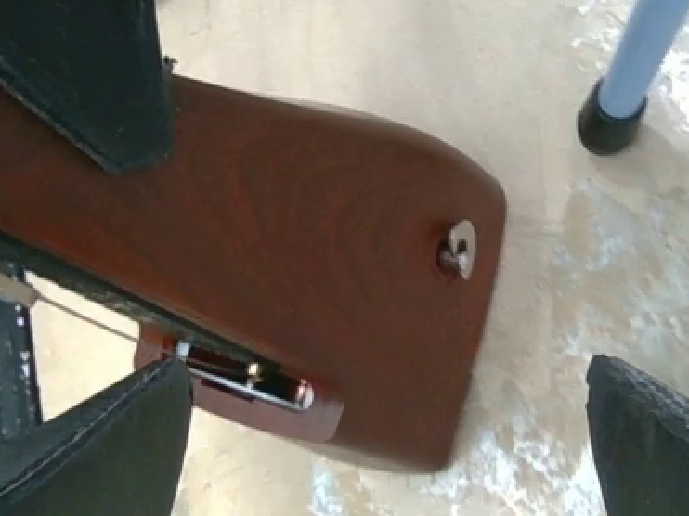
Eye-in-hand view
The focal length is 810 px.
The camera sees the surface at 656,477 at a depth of 10.8 centimetres.
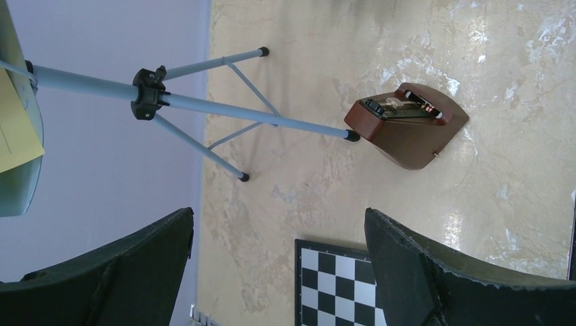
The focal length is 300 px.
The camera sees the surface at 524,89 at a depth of 36.6 centimetres.
